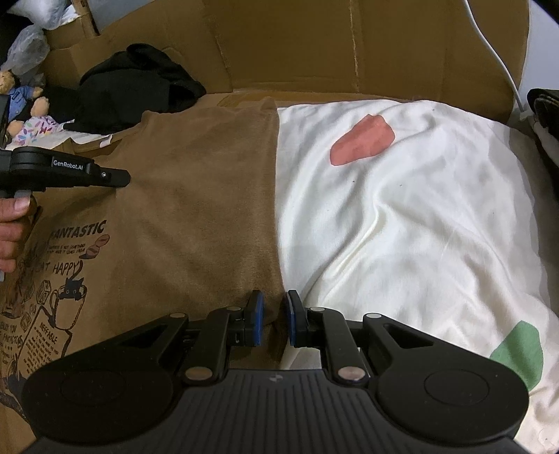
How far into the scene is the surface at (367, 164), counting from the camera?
Roughly 20.7 cm

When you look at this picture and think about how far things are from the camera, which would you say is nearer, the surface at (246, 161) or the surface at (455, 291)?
The surface at (455, 291)

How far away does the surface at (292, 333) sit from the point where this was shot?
Roughly 9.4 cm

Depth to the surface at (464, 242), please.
Roughly 15.3 cm

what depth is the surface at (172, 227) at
Roughly 20.2 cm

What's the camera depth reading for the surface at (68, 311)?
Roughly 17.8 cm

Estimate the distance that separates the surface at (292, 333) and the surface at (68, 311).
Roughly 22.1 cm

